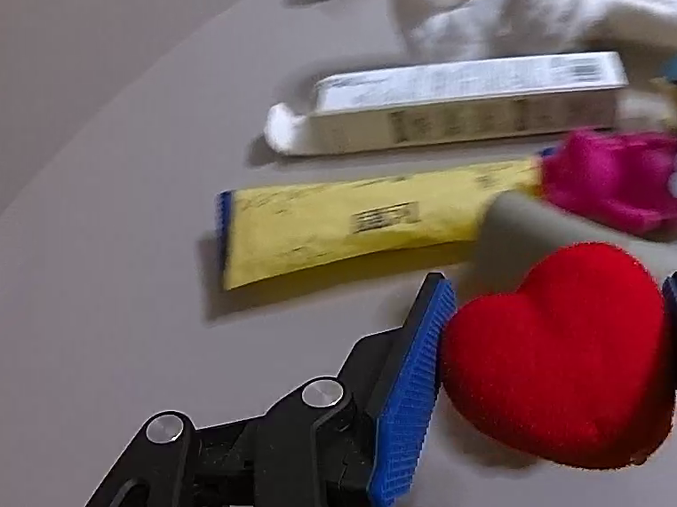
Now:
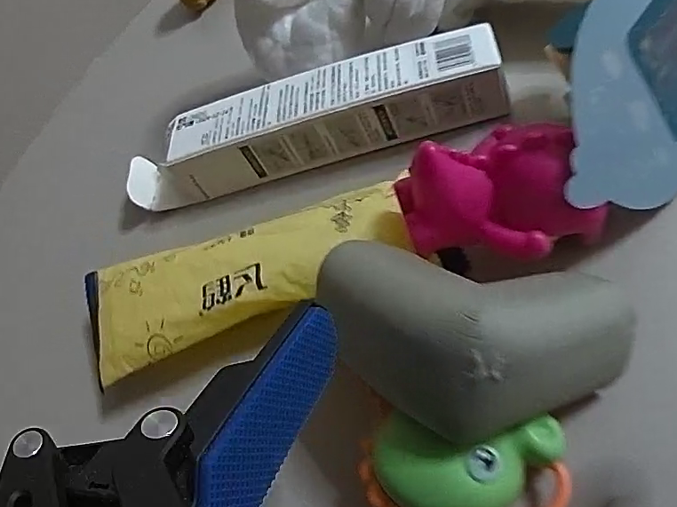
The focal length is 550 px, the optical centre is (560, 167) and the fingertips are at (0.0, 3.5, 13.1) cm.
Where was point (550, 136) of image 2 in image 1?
[664, 141]
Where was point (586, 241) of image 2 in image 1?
[676, 227]
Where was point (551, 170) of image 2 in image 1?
[662, 166]
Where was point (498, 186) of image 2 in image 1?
[624, 171]
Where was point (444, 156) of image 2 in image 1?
[585, 142]
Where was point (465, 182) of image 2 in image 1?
[600, 163]
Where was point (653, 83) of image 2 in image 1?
out of view
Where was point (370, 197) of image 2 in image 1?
[507, 169]
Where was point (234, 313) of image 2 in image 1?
[383, 240]
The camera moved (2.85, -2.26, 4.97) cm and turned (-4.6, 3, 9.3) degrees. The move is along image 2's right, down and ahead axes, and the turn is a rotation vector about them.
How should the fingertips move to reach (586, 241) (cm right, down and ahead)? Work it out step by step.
Same point in image 1: (676, 227)
Lens distortion: small
With the camera's turn undone = (676, 227) rotated by (4.6, -3, -9.3) degrees = (650, 166)
Shift in y = 166 - 241 = -75 px
Pixels from centre = 166 - 167 = -1 px
Depth = (focal length * move down - pixels from centre * move ahead) / shift = (550 * (-2.26) - (-1) * 4.97) / (-75) = (-1243 - (-4.97)) / (-75) = -1238.03 / (-75) = 16.5 cm
Right of the camera = (x - centre x) * depth / focal length = (586 - 560) * 16.5 / 550 = 0.8 cm
Down from the camera = (y - centre y) * depth / focal length = (241 - 167) * 16.5 / 550 = 2.2 cm
Offset = (right, down, depth) - fingertips = (0.8, 2.2, 16.5) - (0.0, 3.5, 13.1) = (0.8, -1.3, 3.4) cm
Between the fingers? no
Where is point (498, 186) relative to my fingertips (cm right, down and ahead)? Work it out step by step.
Same point in image 1: (624, 171)
Lens distortion: small
With the camera's turn undone = (624, 171) rotated by (4.6, -3, -9.3) degrees = (591, 119)
Shift in x = 591 - 498 = 93 px
Pixels from centre = 591 - 560 = 31 px
Depth = (focal length * move right - pixels from centre * move ahead) / shift = (550 * 2.85 - 31 * 4.97) / 93 = (1567.5 - 154.07) / 93 = 1413.43 / 93 = 15.2 cm
Right of the camera = (x - centre x) * depth / focal length = (498 - 560) * 15.2 / 550 = -1.7 cm
Down from the camera = (y - centre y) * depth / focal length = (186 - 167) * 15.2 / 550 = 0.5 cm
Offset = (right, down, depth) - fingertips = (-1.7, 0.5, 15.2) - (0.0, 3.5, 13.1) = (-1.7, -3.0, 2.1) cm
Between the fingers? no
